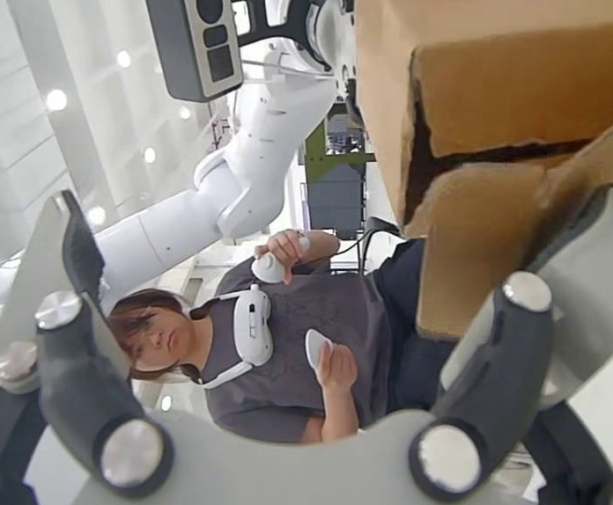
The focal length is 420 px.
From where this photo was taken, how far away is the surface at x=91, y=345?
7.9 cm
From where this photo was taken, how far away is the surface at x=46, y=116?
485.9 cm
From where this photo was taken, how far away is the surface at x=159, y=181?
679.2 cm
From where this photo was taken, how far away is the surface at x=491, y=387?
6.6 cm
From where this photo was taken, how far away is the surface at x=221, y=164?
54.1 cm
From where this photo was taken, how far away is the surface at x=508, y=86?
9.9 cm
